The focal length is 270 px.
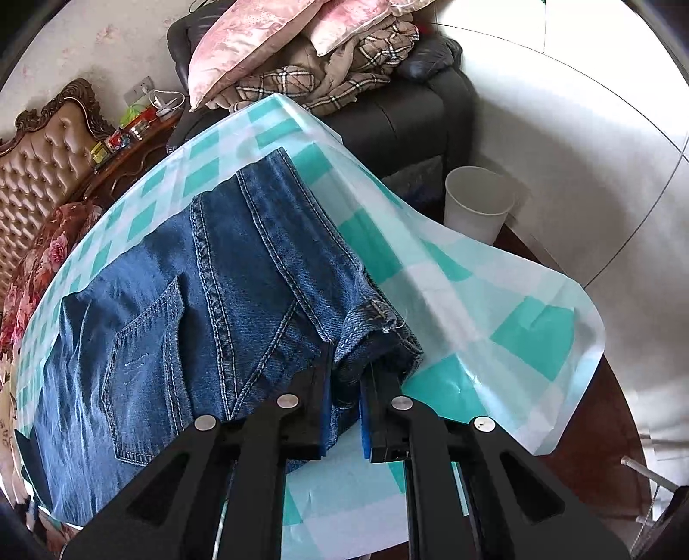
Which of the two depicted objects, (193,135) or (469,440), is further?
(193,135)

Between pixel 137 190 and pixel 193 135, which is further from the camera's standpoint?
pixel 193 135

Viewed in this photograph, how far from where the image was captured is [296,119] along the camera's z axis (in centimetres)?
29.1

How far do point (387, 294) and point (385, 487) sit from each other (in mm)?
106

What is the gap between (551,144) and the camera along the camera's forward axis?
1.557 feet

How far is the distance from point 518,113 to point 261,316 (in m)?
0.828

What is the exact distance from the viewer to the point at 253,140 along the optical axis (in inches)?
11.50

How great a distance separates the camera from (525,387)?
0.115 meters

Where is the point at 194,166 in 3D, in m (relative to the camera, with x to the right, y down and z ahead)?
(-0.217, -0.171, 0.308)

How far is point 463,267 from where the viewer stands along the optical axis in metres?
0.225

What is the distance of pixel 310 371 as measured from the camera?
0.097 meters

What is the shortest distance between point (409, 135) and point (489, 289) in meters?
0.584

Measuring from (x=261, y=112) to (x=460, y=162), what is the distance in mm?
672

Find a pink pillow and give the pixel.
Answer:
[241,48]

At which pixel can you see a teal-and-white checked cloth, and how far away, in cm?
(452,267), 22.6 cm

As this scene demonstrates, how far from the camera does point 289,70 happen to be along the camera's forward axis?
0.484 meters

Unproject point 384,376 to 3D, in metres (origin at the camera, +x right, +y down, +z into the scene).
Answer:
(0.015, 0.034, 0.096)

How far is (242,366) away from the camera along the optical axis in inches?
5.01
